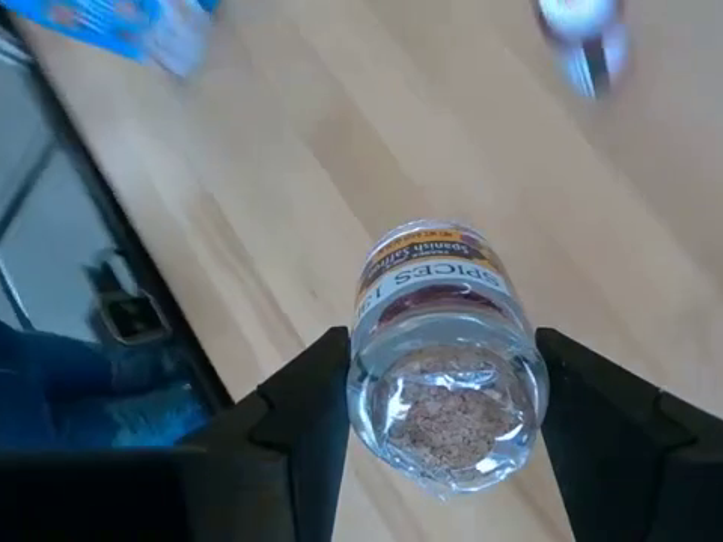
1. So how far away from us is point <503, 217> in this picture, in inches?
11.2 in
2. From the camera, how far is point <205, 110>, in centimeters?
39.9 cm
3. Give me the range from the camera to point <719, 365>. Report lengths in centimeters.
23.4 cm
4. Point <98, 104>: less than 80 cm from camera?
Yes
